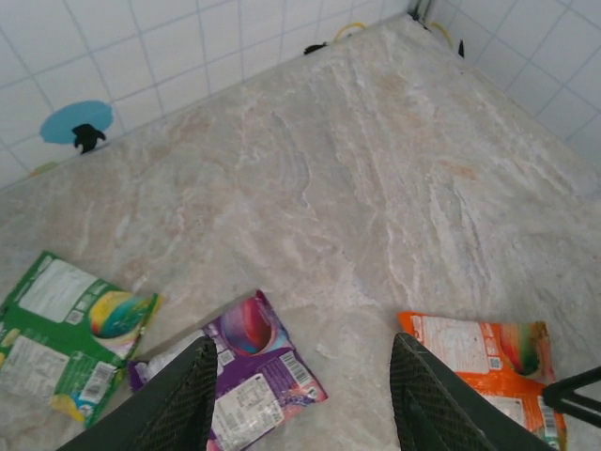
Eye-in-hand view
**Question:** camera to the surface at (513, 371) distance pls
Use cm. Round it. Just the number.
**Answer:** 37

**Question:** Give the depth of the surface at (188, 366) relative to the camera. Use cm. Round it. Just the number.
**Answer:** 7

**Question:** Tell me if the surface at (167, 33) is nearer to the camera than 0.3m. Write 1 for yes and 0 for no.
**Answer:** 0

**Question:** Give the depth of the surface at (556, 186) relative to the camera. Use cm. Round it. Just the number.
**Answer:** 52

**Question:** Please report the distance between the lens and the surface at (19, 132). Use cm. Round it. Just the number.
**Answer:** 43

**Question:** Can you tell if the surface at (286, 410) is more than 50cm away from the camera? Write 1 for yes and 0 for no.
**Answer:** 0

